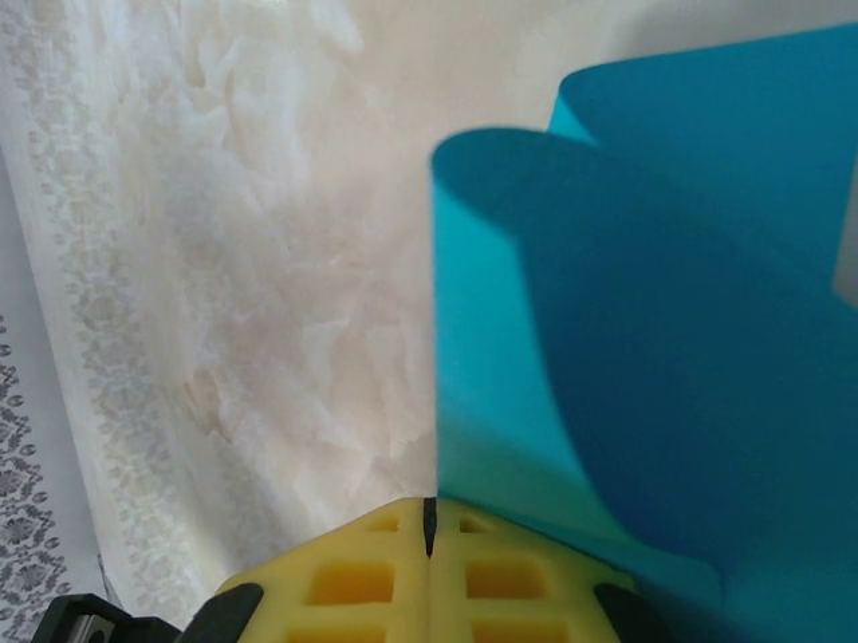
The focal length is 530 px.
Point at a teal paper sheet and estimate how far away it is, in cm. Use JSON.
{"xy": [648, 338], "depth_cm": 6.0}
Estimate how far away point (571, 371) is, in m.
0.068
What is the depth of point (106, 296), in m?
0.292
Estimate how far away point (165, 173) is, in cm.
17.4
